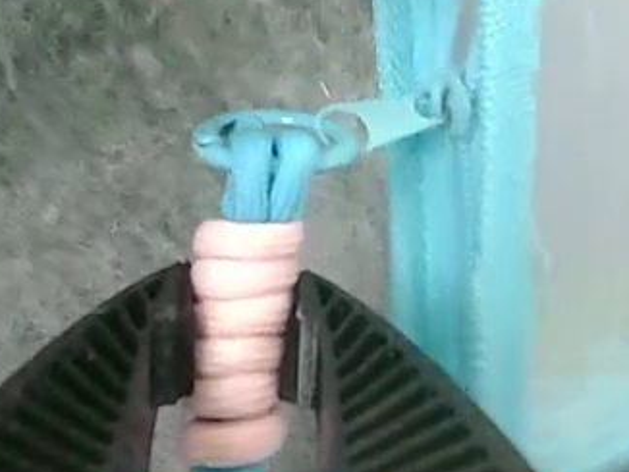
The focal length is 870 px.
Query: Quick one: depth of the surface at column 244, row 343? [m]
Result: approx. 0.127 m
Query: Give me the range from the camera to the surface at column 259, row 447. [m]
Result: approx. 0.130 m
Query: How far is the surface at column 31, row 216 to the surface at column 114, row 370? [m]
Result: approx. 0.109 m
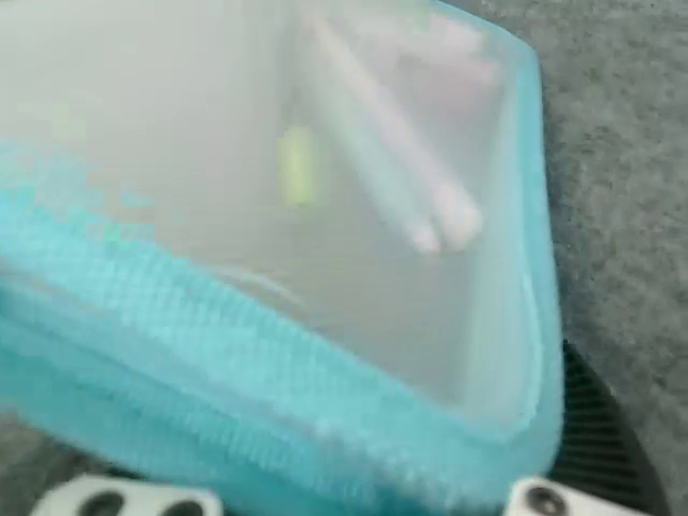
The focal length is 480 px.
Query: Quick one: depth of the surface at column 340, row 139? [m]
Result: approx. 0.181 m
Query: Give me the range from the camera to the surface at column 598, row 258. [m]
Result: approx. 0.177 m
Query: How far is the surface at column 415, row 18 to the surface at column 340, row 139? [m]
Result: approx. 0.084 m
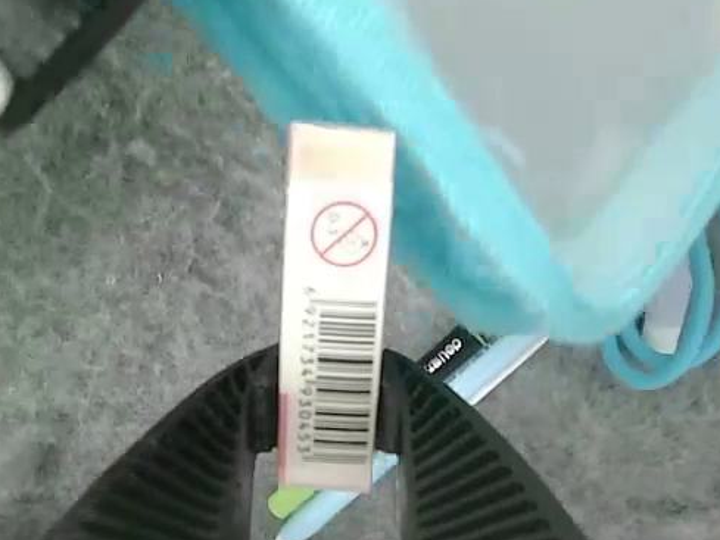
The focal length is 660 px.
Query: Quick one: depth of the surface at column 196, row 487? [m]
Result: approx. 0.093 m
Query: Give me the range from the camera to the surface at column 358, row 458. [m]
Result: approx. 0.124 m
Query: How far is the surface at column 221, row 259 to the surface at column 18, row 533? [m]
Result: approx. 0.127 m
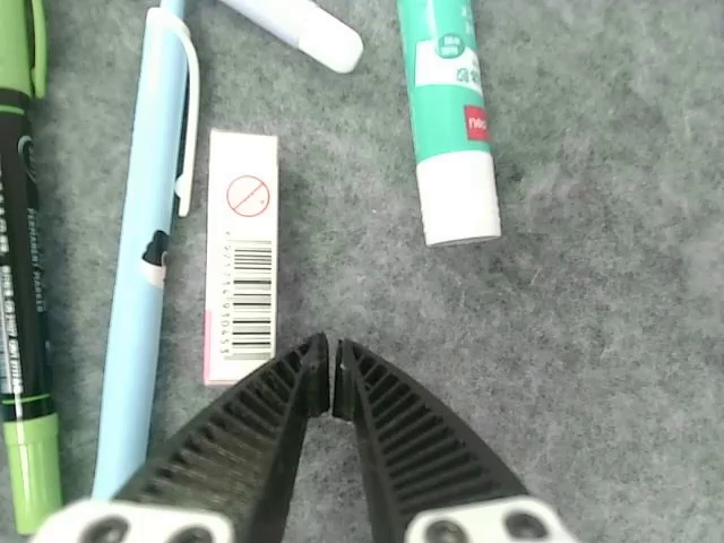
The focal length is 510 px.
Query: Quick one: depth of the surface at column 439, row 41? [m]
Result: approx. 0.129 m
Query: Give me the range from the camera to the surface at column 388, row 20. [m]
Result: approx. 0.145 m
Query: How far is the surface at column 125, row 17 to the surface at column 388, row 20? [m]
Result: approx. 0.070 m
